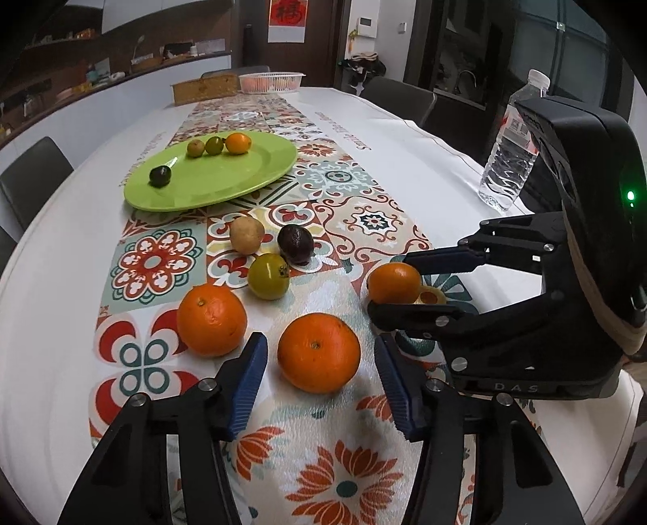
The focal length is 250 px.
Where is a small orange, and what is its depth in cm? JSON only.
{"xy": [320, 352], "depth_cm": 10.6}
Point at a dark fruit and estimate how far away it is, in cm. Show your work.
Pixel: (295, 241)
Edge pixels: (277, 236), (313, 251)
Apparent size = sqrt((313 - 277)^2 + (251 - 236)^2) = 39 px
Actual size ≈ 2.7 cm
Distance from the camera = focal length * actual size / apparent size = 250 * 2.7 / 39 = 17.3 cm
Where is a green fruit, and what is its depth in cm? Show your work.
Pixel: (268, 276)
Edge pixels: (268, 253), (268, 300)
Apparent size = 300 - 253 = 47 px
Actual size ≈ 2.8 cm
Distance from the camera = focal length * actual size / apparent size = 250 * 2.8 / 47 = 14.9 cm
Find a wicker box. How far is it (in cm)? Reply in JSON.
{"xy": [218, 86], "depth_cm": 67.5}
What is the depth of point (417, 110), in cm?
54.5
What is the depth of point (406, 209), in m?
0.246
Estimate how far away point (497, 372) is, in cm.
7.3
